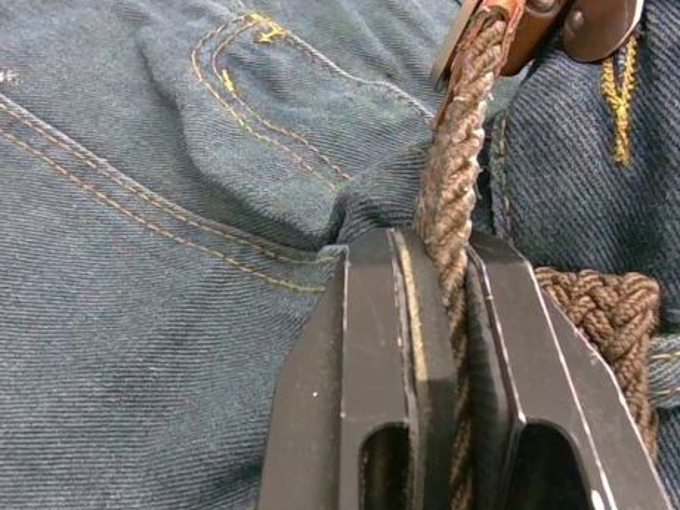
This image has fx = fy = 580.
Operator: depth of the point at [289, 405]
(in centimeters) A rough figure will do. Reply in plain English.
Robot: The estimated depth of the point at [289, 405] from the camera is 6 cm.
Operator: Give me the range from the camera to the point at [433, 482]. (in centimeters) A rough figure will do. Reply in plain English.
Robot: From where the picture was taken, the point at [433, 482] is about 6 cm away.
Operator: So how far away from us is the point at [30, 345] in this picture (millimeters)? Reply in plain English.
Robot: Looking through the camera, the point at [30, 345] is about 140 mm away.
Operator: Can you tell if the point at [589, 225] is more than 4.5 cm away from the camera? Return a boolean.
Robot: true
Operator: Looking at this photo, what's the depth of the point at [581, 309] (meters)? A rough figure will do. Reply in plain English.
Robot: In camera coordinates, the point at [581, 309] has a depth of 0.09 m.
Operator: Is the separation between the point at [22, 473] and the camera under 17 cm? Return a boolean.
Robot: true
